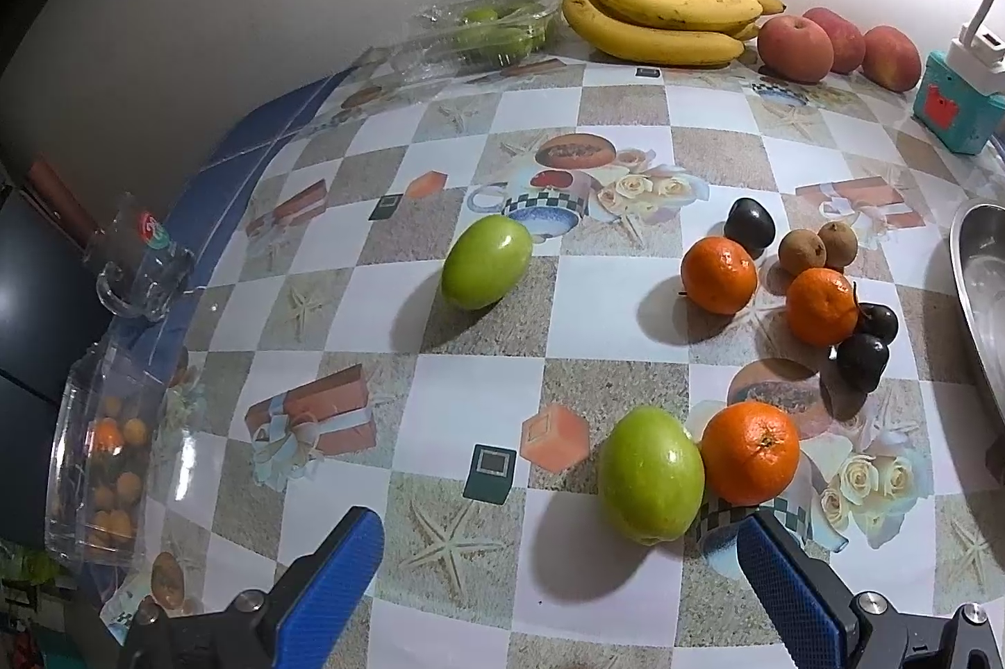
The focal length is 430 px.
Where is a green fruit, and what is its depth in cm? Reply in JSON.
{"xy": [651, 468], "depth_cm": 13.8}
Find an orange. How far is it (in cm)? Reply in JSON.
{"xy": [717, 267], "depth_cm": 17.2}
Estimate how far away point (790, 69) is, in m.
0.259
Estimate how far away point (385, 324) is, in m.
0.223
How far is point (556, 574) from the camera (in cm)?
16.1
